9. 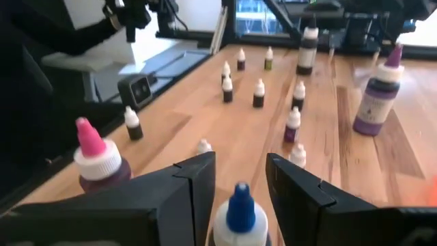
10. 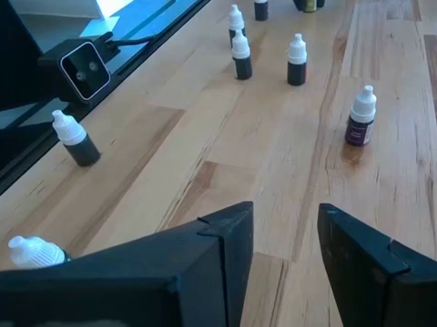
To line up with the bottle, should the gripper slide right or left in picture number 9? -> left
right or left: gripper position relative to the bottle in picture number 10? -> right
